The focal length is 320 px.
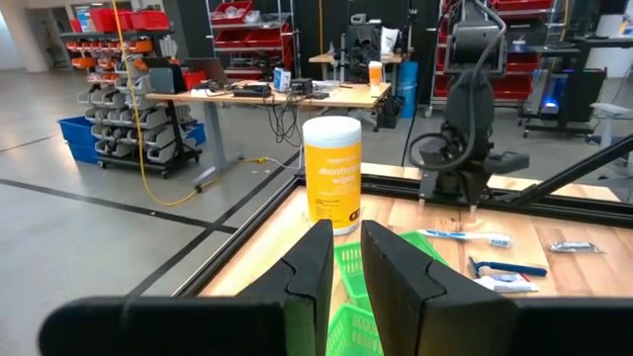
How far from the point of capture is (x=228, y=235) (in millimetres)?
2077

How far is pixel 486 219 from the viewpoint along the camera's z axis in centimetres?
65.5

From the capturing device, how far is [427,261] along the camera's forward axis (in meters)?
0.073

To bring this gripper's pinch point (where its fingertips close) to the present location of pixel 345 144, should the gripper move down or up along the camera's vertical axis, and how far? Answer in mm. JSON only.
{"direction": "up", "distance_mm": 81}

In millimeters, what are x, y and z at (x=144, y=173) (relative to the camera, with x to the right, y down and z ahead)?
(-1654, -70, 3023)

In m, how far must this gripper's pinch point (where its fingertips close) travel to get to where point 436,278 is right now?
0.047

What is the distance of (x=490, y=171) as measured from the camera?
0.472 meters

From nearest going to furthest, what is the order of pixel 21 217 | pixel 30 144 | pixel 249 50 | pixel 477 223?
pixel 477 223 → pixel 21 217 → pixel 30 144 → pixel 249 50

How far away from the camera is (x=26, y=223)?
2.300 meters

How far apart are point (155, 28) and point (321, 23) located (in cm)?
257.3

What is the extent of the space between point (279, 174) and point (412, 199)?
7.292 ft

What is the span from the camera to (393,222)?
26.13 inches

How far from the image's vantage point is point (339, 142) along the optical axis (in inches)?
21.61

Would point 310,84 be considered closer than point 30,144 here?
Yes

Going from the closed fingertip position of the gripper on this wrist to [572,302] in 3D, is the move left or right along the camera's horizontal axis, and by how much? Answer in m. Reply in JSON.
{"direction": "right", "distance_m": 0.018}

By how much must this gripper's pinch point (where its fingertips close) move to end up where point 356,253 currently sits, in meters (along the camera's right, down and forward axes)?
(0.049, 0.096, 0.397)

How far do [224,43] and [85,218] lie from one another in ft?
11.381

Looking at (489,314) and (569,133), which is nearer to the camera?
(489,314)

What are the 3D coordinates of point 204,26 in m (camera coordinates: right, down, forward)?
(-1.778, -2.394, 4.922)

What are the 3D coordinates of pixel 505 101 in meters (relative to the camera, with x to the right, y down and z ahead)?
(2.246, -0.957, 3.824)

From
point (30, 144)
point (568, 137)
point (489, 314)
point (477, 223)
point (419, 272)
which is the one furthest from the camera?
point (30, 144)

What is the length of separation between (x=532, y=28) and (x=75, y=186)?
4.829 metres

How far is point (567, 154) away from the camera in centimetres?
294.9

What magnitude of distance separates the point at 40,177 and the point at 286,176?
2.389m

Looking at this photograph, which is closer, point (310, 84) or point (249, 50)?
point (310, 84)

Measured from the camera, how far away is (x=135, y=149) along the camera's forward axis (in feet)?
9.712
